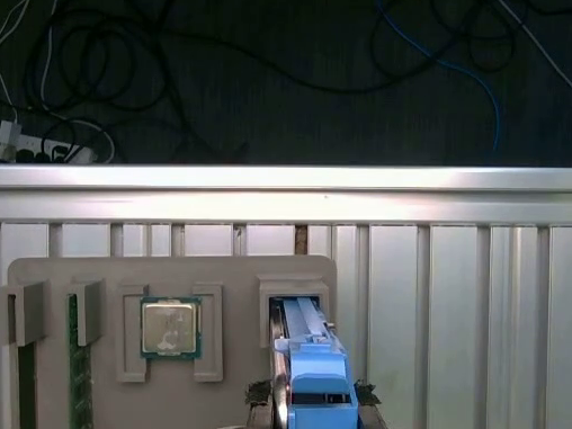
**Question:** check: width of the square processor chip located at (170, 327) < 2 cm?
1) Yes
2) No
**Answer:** 2)

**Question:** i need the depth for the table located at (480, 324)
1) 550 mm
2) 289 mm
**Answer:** 2)

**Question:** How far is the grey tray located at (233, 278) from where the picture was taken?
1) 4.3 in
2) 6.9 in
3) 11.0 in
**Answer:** 3)

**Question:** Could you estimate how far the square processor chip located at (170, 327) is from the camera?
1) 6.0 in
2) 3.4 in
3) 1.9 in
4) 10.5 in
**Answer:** 4)

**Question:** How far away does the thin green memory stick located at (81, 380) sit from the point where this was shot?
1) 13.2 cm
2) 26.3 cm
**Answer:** 2)

